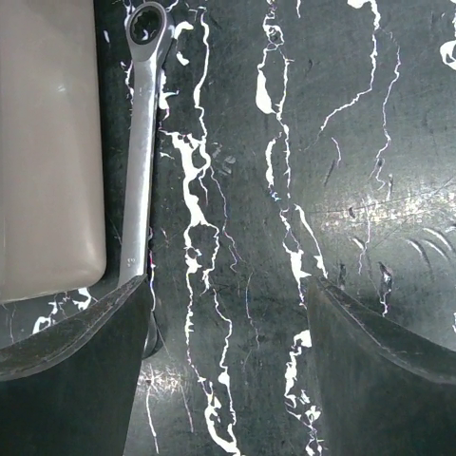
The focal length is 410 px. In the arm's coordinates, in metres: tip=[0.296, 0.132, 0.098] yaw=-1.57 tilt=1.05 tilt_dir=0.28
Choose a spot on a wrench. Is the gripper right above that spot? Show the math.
Wrench: at (149, 28)
Spot straight below the gripper: (294, 281)
Offset right in the picture ~ -0.093 m
Offset up in the picture ~ 0.170 m
Picture right, in the arm's axes = (cos(yaw), sin(yaw)) = (cos(-1.57), sin(-1.57)) = (0.001, -1.000)
Picture up, in the arm's axes = (-sin(yaw), cos(yaw)) = (1.000, 0.001)
Move = offset right * picture right + offset up * picture up = -0.093 * (0.001, -1.000) + 0.170 * (1.000, 0.001) = (0.170, 0.093) m
New position = tip + move = (0.296, 0.132) + (0.170, 0.093) = (0.466, 0.225) m
Distance to move = sqrt(0.170**2 + 0.093**2) = 0.194 m
Lined up (within 0.02 m)? 0.194 >= 0.02, so no
